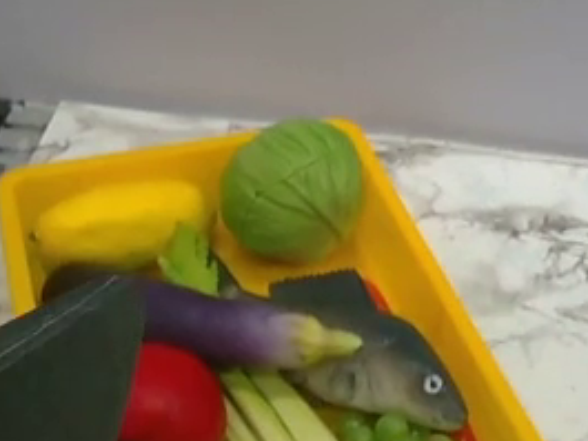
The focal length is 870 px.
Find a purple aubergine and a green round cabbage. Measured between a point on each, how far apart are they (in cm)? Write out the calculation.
Purple aubergine: pixel (227, 322), depth ≈ 47.8 cm
Green round cabbage: pixel (294, 187), depth ≈ 54.8 cm
Offset across the image ≈ 8.0 cm
Depth offset = 54.8 - 47.8 = 7.0 cm
Straight-line distance = √(offset across the image² + depth offset²) = √(8.0² + 7.0²) = 10.6 cm
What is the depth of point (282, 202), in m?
0.548
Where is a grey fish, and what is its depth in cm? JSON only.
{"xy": [382, 362], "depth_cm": 49.1}
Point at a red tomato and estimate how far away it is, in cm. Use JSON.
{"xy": [171, 406], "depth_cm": 43.7}
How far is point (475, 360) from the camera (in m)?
0.501
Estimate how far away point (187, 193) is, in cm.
57.1
